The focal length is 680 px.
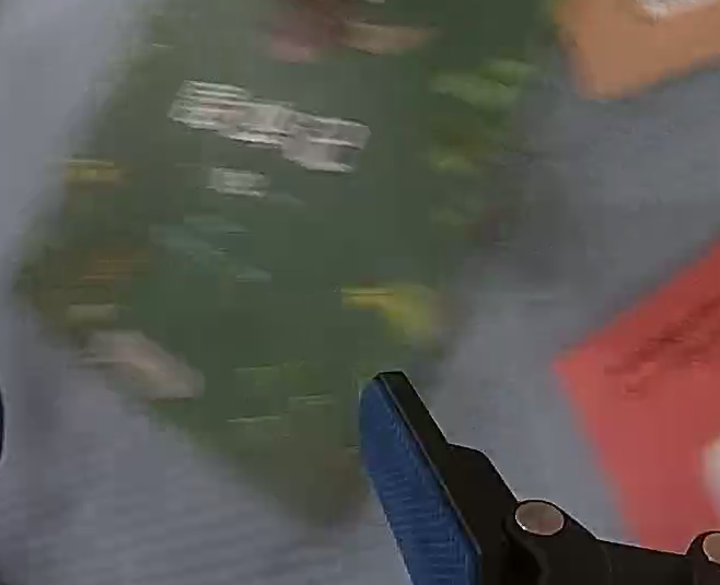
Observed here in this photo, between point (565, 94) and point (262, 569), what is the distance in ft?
0.527

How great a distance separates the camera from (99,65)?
258 millimetres

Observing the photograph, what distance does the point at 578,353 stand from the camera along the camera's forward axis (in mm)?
169

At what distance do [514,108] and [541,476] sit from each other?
0.330 feet

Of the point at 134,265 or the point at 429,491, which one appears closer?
the point at 429,491

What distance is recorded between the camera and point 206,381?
0.681 feet

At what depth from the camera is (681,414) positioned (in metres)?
0.157

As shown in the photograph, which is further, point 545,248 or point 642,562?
point 545,248

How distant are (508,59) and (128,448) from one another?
0.173m

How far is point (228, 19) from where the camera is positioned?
0.236m

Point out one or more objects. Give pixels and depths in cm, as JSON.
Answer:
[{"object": "green book", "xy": [310, 114], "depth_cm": 21.4}]

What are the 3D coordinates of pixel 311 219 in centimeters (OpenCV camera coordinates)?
(-1.5, -2.2, 20.6)

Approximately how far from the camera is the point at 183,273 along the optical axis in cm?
22.0

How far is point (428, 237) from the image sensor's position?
191mm

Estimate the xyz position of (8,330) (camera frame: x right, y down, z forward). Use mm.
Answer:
(-140, 18, 246)

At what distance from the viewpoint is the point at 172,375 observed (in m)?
0.213

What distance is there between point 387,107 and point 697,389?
4.84 inches

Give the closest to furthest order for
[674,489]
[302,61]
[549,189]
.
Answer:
[674,489] → [549,189] → [302,61]
